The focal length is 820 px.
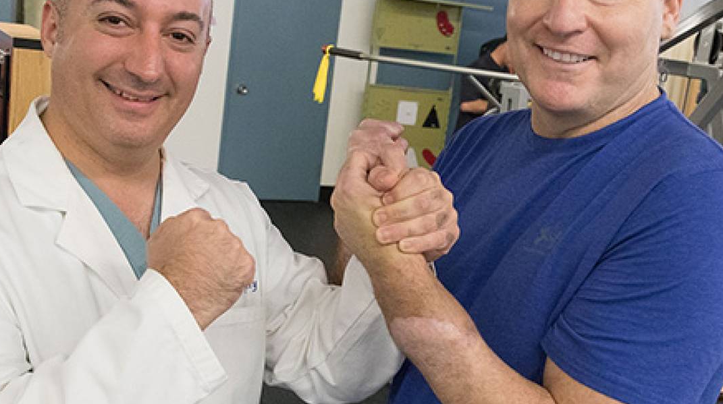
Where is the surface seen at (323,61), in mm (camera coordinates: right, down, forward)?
(-153, -555, 3243)

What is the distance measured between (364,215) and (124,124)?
44 centimetres

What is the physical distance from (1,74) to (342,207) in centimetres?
167

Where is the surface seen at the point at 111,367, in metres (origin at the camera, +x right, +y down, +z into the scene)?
(-0.28, 0.18, 0.90)

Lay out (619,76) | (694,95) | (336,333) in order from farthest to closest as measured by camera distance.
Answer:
1. (694,95)
2. (336,333)
3. (619,76)

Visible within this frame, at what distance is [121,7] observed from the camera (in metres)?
1.21

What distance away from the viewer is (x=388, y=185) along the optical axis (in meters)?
1.08

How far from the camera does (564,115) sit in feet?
3.87

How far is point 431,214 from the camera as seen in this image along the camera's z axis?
1.04 meters

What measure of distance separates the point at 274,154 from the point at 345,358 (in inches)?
240

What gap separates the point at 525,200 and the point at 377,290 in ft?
0.88

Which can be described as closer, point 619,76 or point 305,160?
point 619,76

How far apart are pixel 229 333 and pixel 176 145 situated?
5848mm

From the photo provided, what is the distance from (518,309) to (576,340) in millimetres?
135

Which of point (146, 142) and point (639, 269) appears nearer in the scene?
point (639, 269)

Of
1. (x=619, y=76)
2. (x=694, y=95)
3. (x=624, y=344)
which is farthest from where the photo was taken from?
(x=694, y=95)

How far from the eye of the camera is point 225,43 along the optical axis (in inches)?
274

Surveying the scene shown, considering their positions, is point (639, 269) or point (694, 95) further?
point (694, 95)

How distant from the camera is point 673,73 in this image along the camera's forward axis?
2509 millimetres

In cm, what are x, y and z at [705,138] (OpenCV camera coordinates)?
(45, -8, 109)

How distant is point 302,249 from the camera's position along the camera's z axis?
237 inches

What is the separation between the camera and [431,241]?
3.40ft

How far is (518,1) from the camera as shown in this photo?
1.19m
